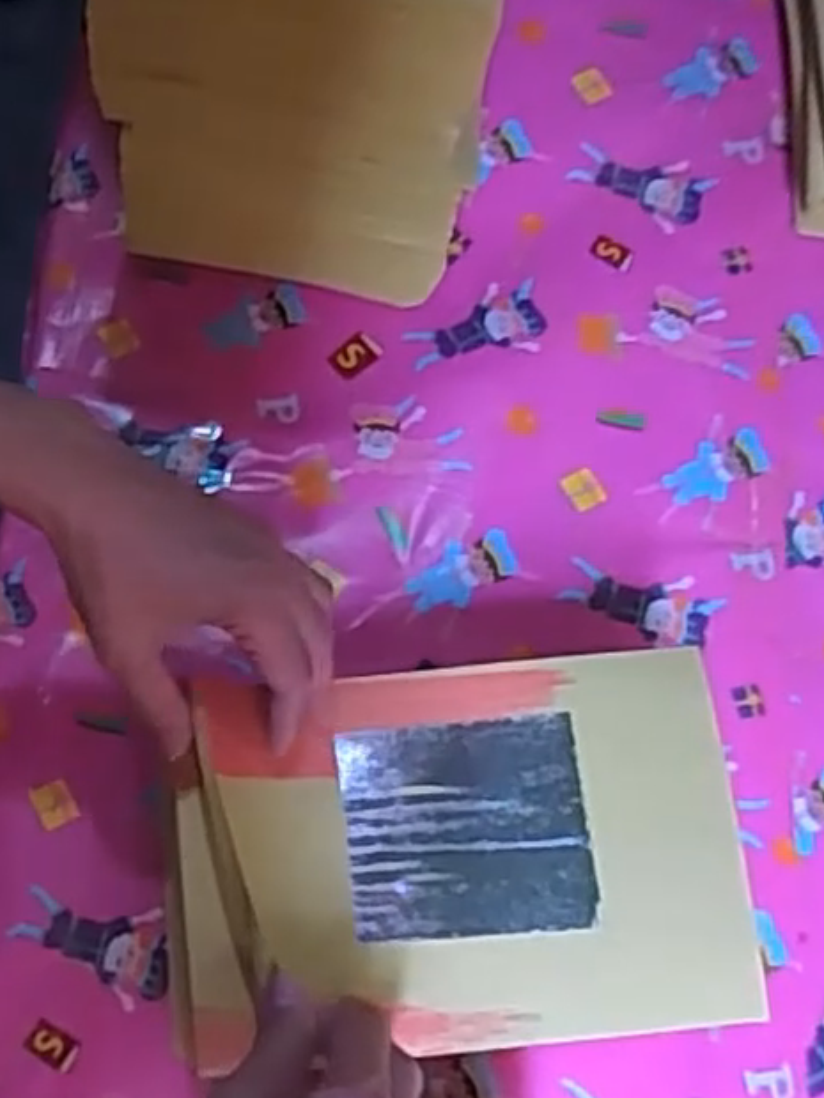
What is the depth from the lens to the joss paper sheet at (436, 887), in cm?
49.5
